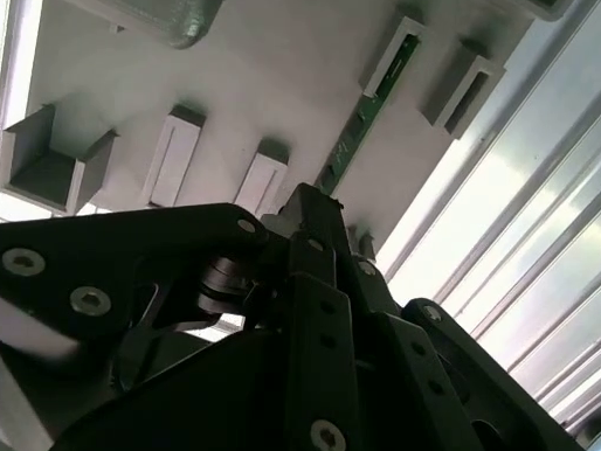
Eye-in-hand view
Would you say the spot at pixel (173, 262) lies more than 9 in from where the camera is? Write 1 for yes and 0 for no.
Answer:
0
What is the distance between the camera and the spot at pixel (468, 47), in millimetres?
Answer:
219 mm
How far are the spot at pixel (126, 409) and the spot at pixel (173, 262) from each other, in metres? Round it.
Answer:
0.04 m
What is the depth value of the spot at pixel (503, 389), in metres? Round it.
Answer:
0.10 m
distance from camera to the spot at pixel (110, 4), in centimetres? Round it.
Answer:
9 cm
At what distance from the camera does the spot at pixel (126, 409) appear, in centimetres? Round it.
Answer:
6 cm
